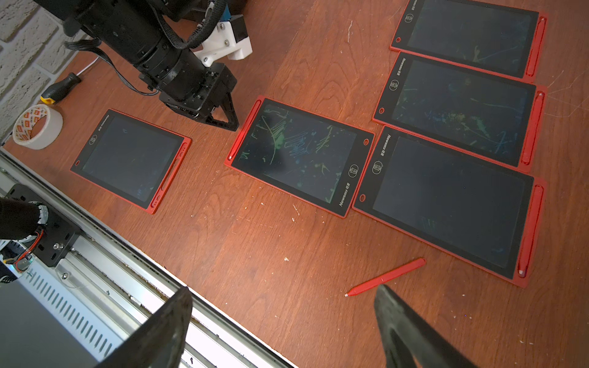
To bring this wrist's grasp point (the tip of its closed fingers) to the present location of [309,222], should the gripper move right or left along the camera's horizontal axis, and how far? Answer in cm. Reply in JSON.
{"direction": "right", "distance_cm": 3.4}

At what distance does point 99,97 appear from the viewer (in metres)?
0.440

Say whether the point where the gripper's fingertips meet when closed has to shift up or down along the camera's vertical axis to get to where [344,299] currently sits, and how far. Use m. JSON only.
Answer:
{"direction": "down", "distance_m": 0.099}

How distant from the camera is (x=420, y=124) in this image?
1.086 feet

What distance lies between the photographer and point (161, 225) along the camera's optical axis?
0.343 m

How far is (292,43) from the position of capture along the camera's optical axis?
40.6 centimetres

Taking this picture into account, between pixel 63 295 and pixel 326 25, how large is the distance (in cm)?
64.3

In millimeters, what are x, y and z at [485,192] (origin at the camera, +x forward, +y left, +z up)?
(294, -284, -14)

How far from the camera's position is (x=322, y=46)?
0.395 m

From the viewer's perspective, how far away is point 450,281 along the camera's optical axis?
0.271m

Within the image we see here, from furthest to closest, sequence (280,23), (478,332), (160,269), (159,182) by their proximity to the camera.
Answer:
(280,23) > (159,182) > (160,269) > (478,332)

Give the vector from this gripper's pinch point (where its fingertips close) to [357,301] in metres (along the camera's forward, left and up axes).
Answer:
(0.183, -0.094, -0.100)

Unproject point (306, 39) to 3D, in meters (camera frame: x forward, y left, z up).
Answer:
(0.405, -0.039, 0.262)

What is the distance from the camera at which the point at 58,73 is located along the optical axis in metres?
0.510

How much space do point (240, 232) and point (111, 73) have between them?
0.455 m

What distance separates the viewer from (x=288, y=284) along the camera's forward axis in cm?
29.5

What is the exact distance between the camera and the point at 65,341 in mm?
314

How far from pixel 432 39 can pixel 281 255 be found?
0.440 meters

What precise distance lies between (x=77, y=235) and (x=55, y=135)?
0.217 m

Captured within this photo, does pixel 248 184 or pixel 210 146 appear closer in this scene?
pixel 248 184

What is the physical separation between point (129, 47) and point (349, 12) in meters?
0.398

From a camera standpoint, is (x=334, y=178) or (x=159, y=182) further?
(x=159, y=182)

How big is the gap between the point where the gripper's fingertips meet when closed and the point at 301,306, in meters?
0.220

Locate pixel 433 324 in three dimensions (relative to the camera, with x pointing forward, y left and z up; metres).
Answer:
(0.261, -0.185, -0.169)

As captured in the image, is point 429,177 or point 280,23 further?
point 280,23

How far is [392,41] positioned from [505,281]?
388 millimetres

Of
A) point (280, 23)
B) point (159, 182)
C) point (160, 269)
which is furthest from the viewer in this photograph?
point (280, 23)
